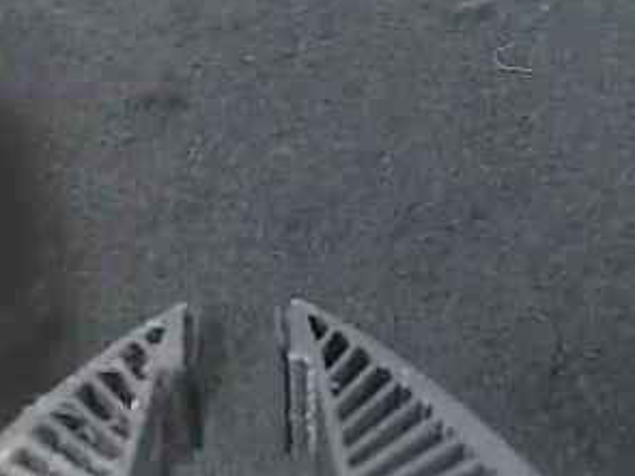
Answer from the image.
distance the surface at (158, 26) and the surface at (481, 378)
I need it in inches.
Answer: about 5 inches
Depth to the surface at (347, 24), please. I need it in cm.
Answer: about 27 centimetres
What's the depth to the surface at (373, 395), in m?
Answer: about 0.12 metres
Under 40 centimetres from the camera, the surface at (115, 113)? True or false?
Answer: true
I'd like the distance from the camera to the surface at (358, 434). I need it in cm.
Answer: about 12 centimetres
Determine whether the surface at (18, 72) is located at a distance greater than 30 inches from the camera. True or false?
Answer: false
